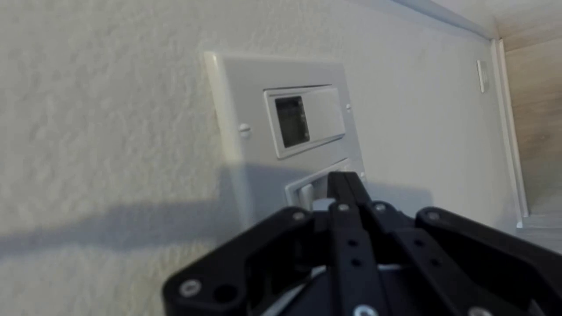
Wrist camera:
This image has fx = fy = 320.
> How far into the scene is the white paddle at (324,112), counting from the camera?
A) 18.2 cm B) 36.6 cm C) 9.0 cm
A
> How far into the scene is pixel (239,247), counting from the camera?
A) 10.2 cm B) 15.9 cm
A
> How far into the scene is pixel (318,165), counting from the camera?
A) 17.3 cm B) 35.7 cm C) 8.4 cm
A
